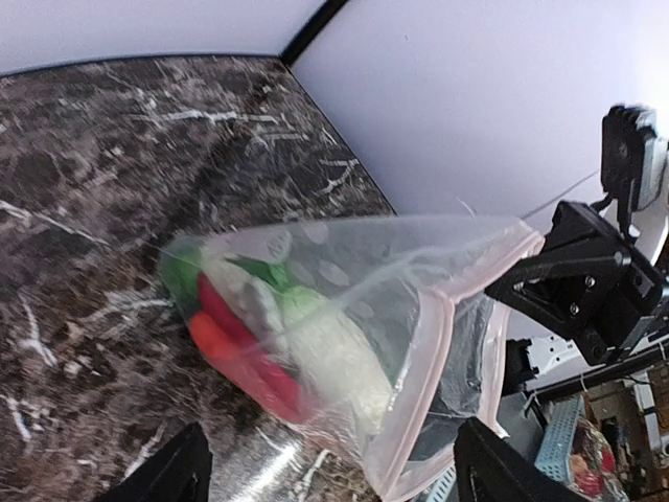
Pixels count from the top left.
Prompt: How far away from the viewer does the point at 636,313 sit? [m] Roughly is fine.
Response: 0.15m

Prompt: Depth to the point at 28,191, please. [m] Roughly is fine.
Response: 0.28m

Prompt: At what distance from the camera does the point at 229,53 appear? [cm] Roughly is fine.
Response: 62cm

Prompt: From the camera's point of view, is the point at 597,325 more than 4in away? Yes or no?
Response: yes

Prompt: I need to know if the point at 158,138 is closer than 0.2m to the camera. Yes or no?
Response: no

